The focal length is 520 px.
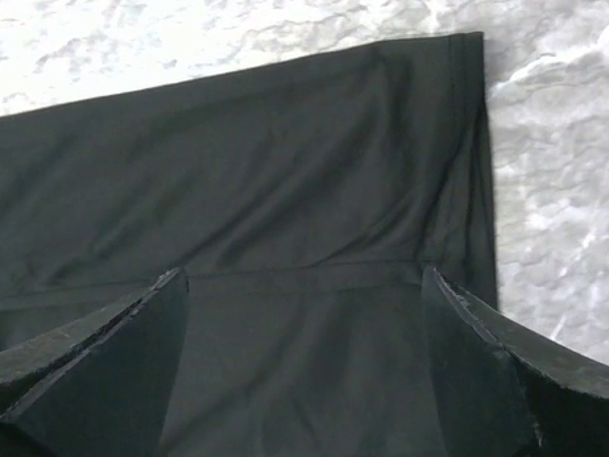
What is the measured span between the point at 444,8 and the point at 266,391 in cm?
22.4

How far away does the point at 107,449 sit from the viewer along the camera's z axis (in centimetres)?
9.6

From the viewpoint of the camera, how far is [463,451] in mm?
102

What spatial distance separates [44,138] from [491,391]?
0.984 ft

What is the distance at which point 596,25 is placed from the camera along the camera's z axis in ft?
0.759

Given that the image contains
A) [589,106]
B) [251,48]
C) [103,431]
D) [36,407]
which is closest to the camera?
[36,407]

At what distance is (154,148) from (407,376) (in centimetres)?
18.7

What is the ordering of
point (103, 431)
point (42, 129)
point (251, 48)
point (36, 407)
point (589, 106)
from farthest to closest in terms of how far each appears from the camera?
point (42, 129)
point (251, 48)
point (589, 106)
point (103, 431)
point (36, 407)

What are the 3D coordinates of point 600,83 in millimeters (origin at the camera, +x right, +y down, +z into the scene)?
(138, -68, 234)

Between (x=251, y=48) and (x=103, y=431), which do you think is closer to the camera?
(x=103, y=431)

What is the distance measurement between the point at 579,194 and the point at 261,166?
160 mm

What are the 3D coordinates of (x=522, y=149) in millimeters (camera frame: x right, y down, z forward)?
(106, -38, 247)

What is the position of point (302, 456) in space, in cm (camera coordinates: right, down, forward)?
(-0.1, 13.0, 29.7)

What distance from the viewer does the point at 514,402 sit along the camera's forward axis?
0.245 feet

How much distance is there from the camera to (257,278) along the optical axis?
28.9 centimetres

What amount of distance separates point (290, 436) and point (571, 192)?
200mm

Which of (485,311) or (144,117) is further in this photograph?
(144,117)

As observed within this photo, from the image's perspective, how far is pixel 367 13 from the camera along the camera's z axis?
255mm

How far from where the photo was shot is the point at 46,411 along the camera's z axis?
0.246 ft

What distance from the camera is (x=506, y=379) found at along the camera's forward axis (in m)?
0.078

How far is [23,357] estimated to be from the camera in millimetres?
85

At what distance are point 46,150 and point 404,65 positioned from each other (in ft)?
0.695

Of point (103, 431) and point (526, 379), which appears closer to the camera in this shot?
point (526, 379)
